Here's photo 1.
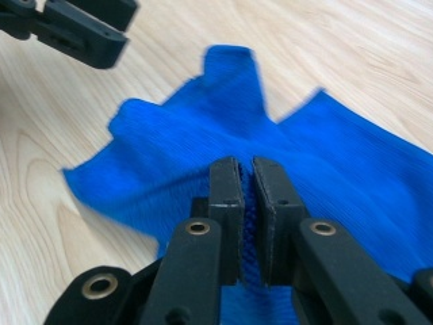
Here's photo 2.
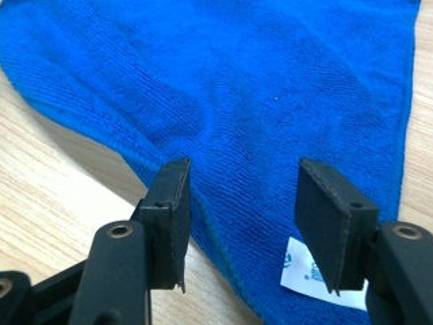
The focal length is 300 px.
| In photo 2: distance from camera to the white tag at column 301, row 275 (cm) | 12 |
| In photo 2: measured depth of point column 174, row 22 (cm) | 21 |
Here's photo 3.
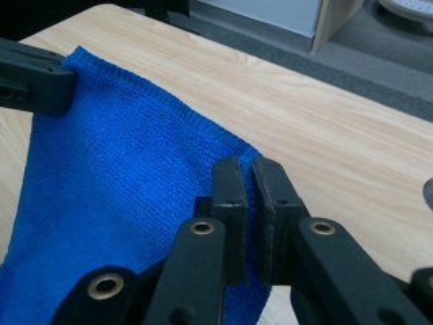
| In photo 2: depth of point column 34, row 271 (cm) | 13 |
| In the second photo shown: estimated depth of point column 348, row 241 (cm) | 7 |
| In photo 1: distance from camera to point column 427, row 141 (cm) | 21 |
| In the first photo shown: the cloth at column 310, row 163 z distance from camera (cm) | 16 |
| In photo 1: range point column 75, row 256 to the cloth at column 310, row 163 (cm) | 14 |
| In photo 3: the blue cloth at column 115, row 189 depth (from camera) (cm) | 14 |
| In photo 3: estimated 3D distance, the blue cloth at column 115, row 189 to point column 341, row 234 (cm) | 10 |
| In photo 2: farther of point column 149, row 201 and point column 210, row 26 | point column 210, row 26 |
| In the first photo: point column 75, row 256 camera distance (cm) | 16 |
